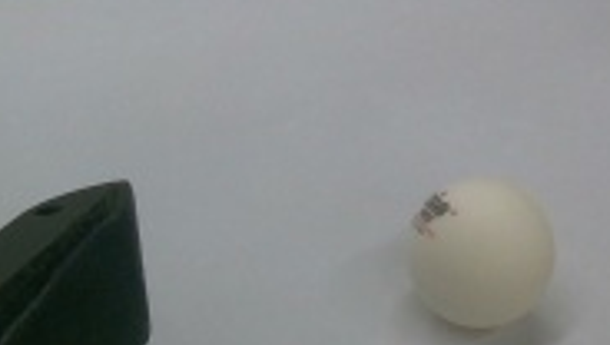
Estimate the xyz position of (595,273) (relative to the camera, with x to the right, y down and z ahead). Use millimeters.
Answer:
(90, 31, 213)

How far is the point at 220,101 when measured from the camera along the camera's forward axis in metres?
0.299

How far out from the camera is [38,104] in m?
0.294

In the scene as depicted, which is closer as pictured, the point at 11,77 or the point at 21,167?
the point at 21,167

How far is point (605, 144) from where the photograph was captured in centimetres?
27.5

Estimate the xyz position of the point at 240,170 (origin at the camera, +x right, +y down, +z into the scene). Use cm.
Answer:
(-2.2, -0.1, 25.8)

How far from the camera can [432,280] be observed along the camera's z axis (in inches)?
7.09

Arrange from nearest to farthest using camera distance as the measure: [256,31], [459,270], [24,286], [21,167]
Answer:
1. [24,286]
2. [459,270]
3. [21,167]
4. [256,31]

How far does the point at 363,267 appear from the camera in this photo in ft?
0.709

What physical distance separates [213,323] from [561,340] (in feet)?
0.311

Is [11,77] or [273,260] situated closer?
[273,260]

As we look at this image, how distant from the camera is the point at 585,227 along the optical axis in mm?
232

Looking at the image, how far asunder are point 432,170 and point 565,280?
68 mm

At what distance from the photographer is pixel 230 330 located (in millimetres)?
196

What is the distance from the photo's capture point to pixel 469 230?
176 millimetres

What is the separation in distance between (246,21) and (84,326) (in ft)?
0.990

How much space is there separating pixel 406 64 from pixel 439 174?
0.088 meters

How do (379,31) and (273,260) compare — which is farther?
(379,31)

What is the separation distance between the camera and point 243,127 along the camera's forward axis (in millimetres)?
283

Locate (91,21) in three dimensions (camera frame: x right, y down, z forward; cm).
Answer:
(-10.0, -7.2, 35.9)

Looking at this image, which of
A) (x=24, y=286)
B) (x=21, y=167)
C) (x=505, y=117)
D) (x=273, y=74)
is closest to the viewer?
(x=24, y=286)

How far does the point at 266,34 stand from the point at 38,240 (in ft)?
0.940
